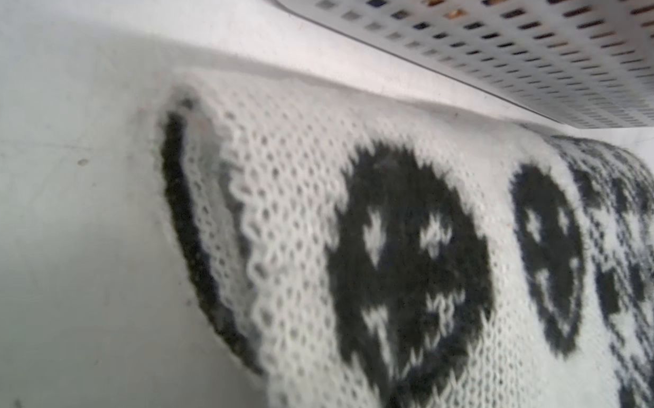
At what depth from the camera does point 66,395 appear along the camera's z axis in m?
0.08

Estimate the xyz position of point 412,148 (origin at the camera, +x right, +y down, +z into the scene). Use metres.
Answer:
(0.023, -0.014, 0.095)

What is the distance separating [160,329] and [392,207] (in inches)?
2.55

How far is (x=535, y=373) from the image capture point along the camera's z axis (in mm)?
111

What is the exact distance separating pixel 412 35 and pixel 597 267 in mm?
127

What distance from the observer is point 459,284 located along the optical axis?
9.5 centimetres

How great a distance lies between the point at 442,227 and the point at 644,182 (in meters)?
0.22

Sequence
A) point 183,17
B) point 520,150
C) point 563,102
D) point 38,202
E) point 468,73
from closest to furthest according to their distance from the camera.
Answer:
point 38,202
point 183,17
point 520,150
point 468,73
point 563,102

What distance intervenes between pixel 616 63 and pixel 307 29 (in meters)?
0.12

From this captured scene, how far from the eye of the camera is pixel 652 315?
7.80 inches

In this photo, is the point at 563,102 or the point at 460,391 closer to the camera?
the point at 460,391

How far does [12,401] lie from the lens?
7.5 cm

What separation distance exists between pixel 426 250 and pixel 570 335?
8.2 centimetres

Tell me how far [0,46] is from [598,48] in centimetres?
17.5

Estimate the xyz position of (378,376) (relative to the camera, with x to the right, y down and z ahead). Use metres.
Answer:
(0.011, 0.032, 0.073)

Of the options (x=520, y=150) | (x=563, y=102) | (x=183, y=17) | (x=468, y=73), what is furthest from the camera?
(x=563, y=102)

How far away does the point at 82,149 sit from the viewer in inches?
3.36

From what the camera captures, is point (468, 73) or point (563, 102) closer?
point (468, 73)

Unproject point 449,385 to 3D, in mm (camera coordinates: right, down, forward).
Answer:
(30, 41, 87)

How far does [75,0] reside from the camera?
8.7cm

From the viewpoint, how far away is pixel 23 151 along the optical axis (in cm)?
7.9

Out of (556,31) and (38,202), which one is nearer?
(38,202)

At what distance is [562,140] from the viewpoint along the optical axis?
185 millimetres
